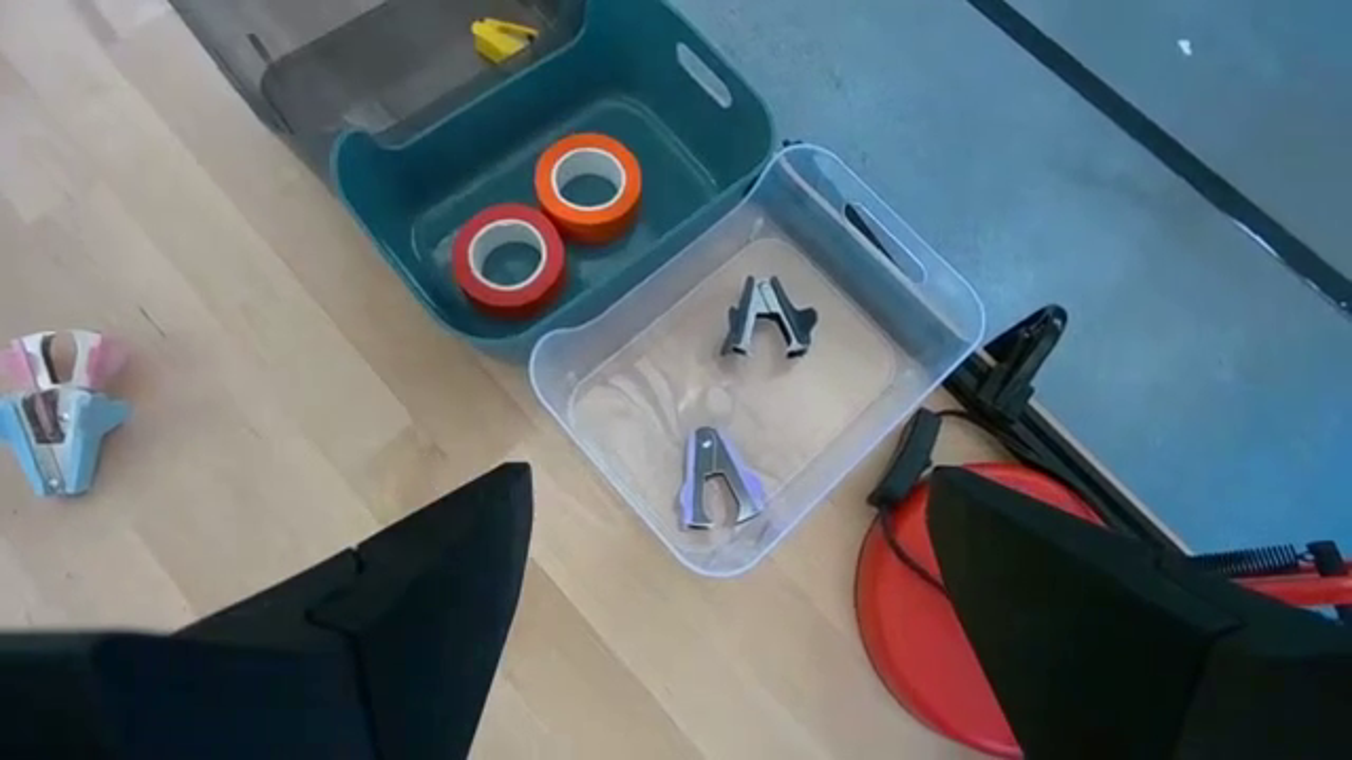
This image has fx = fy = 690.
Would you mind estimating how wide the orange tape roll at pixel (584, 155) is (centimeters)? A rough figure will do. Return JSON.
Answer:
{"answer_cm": 6}
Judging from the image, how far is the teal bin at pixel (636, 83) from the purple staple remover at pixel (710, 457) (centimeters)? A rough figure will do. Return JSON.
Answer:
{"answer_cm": 24}
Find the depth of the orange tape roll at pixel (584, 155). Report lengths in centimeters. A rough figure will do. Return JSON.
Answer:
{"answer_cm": 40}
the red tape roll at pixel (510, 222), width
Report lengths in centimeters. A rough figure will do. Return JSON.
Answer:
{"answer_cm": 6}
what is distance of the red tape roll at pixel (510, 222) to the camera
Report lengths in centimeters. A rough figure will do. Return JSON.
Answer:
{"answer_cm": 38}
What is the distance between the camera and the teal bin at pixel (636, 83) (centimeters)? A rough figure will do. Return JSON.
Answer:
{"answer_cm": 42}
